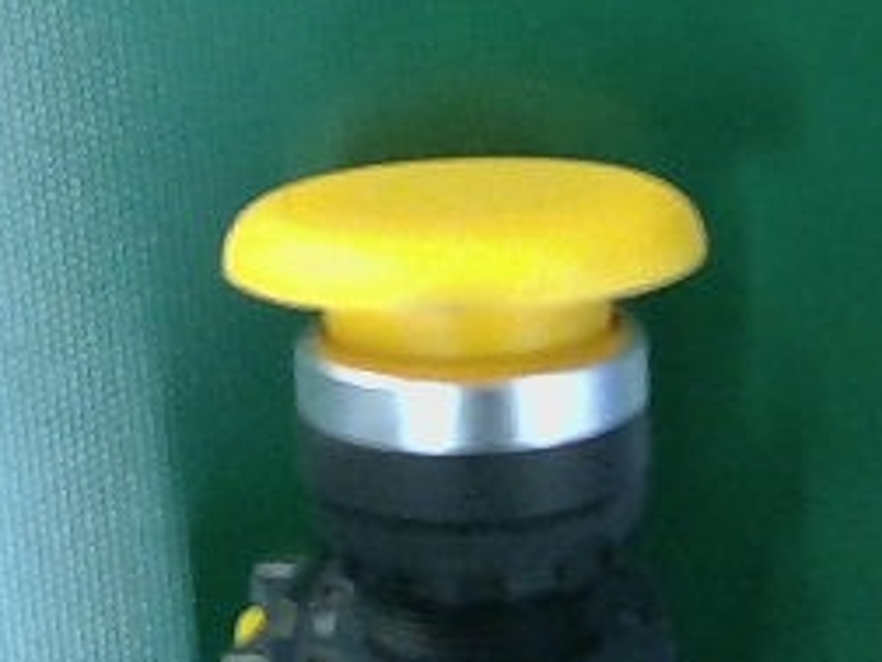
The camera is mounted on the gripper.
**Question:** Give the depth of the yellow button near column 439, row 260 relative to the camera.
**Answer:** The camera is 13.4 centimeters from the yellow button near column 439, row 260.

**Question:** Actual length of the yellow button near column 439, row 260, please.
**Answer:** Around 4.1 centimeters, longest side.

